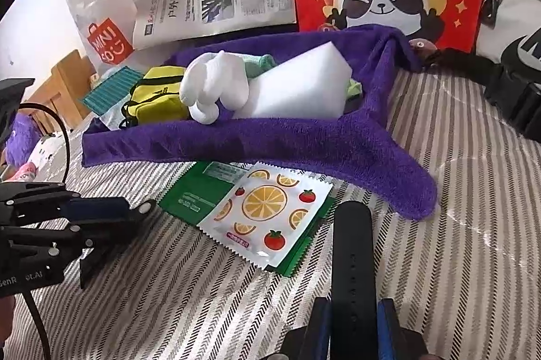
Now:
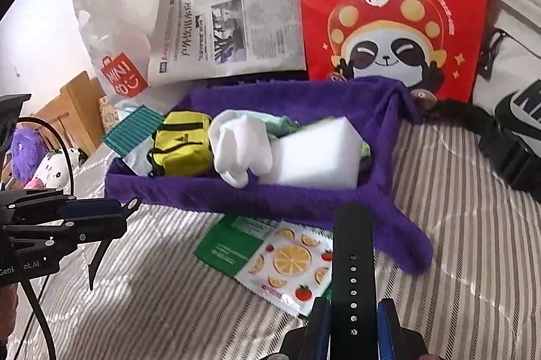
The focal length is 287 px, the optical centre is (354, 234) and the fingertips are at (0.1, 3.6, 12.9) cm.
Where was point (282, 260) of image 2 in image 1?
[252, 203]
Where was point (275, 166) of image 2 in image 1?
[251, 100]
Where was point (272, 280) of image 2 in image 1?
[238, 226]
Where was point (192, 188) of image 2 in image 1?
[163, 134]
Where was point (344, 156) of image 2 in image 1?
[329, 80]
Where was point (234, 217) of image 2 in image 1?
[206, 163]
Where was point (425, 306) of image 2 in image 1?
[428, 256]
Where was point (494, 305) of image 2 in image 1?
[514, 259]
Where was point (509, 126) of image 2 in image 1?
[518, 71]
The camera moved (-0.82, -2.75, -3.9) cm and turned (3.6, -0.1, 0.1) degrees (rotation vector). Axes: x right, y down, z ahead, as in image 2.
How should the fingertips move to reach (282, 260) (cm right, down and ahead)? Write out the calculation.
Match in image 1: (252, 203)
Lens distortion: small
Without the rotation = (252, 203) rotated by (-3.6, 0.1, -0.1) degrees = (253, 221)
Disparity in y = 221 − 260 = -39 px
Pixels from centre = 221 − 234 = -13 px
Depth = (focal length × move down − pixels from centre × move ahead) / disparity = (287 × (-2.75) − (-13) × (-3.9)) / (-39) = (-789.25 − 50.7) / (-39) = -839.95 / (-39) = 21.5 cm
Right of the camera = (x − centre x) × depth / focal length = (282 − 354) × 21.5 / 287 = -5.4 cm
Down from the camera = (y − centre y) × depth / focal length = (260 − 234) × 21.5 / 287 = 1.9 cm
From the fingertips = (right, down, depth) − fingertips = (-5.4, 1.9, 21.5) − (0.1, 3.6, 12.9) = (-5.5, -1.7, 8.6) cm
Would the fingertips close on that exact spot? no
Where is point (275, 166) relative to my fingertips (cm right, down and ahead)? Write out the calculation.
Match in image 1: (251, 100)
Lens distortion: too large to triangulate
Depth ≈ 21.7 cm
Right of the camera ≈ -6.2 cm
Down from the camera ≈ -5.4 cm
From the fingertips = (right, down, depth) − fingertips = (-6.2, -5.4, 21.7) − (0.1, 3.6, 12.9) = (-6.3, -9.0, 8.8) cm
Would the fingertips close on that exact spot? no
